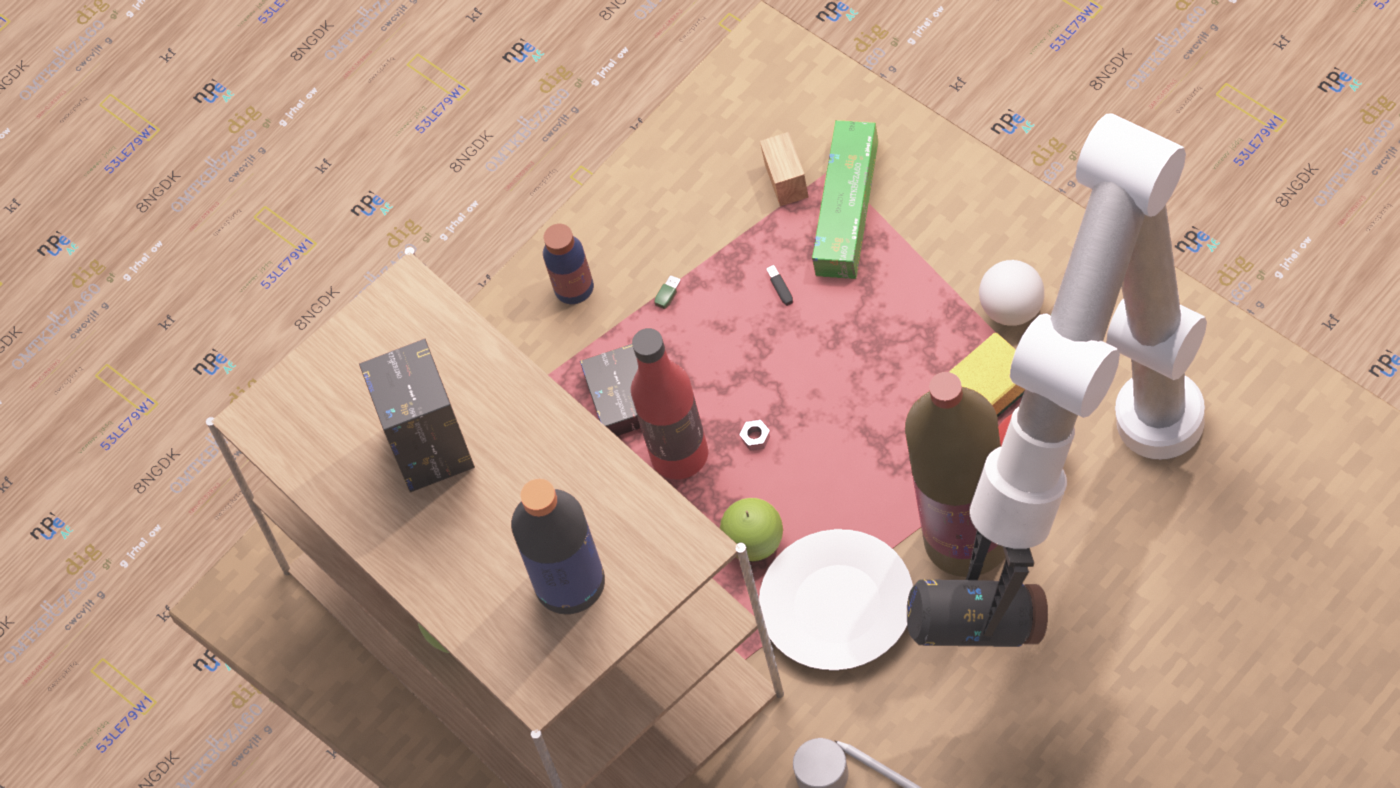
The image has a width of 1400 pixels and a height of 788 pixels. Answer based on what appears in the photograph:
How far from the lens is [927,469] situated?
3487mm

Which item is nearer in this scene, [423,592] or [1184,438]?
[423,592]

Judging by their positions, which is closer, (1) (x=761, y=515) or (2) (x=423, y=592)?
(2) (x=423, y=592)

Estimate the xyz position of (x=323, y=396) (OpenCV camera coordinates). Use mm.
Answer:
(-354, 2, 3491)

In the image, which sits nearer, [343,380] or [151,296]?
[343,380]

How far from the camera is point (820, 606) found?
367.0cm

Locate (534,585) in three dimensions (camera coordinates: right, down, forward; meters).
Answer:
(-0.148, 0.171, 3.322)

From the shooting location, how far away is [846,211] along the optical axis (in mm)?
3849

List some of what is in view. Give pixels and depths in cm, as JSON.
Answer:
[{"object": "box", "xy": [416, 415], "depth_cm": 332.5}, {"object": "bottle", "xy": [666, 409], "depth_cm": 364.1}]

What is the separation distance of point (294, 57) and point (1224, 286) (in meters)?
1.262

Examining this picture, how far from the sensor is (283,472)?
345.7 cm

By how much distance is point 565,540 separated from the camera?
10.626 ft

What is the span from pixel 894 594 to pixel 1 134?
5.691ft

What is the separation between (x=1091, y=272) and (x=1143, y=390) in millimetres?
414

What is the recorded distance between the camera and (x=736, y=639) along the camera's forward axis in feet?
11.442

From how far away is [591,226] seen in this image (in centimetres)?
392.7

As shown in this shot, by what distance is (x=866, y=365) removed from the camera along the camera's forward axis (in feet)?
12.467

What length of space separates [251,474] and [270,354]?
0.170 m
